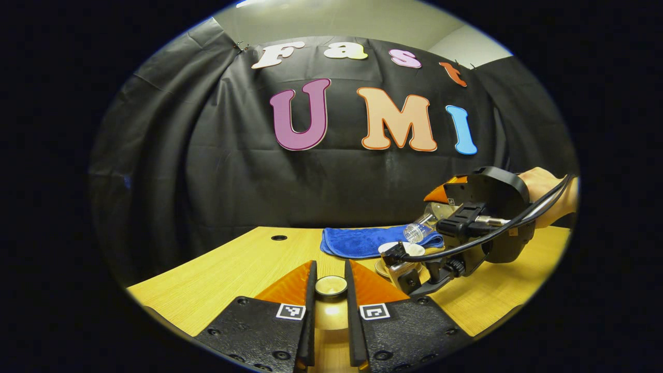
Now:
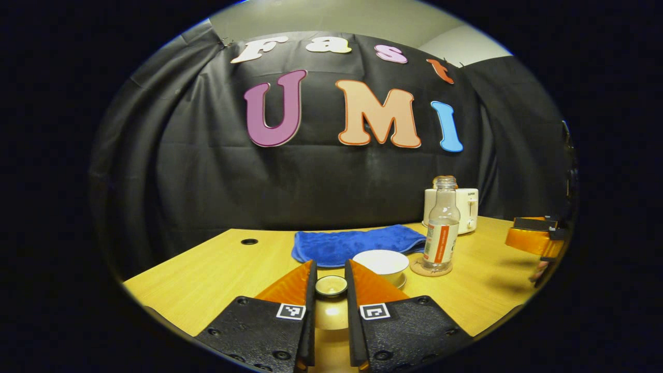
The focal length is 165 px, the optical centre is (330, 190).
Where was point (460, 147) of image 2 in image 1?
[474, 149]
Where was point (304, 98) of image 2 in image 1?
[329, 105]
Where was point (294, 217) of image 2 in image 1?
[321, 215]
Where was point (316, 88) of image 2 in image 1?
[339, 95]
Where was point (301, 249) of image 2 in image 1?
[330, 243]
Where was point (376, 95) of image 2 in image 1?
[395, 102]
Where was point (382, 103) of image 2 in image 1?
[400, 110]
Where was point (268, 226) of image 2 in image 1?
[295, 223]
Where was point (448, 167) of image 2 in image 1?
[463, 168]
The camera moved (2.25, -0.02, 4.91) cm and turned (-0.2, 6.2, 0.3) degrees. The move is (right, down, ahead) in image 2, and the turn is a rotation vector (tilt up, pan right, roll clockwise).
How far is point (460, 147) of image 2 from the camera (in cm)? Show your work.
Match in image 1: (474, 149)
Lens distortion: too large to triangulate
Estimated depth ≈ 57.2 cm
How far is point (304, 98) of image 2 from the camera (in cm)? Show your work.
Match in image 1: (329, 105)
Lens distortion: too large to triangulate
Estimated depth ≈ 50.4 cm
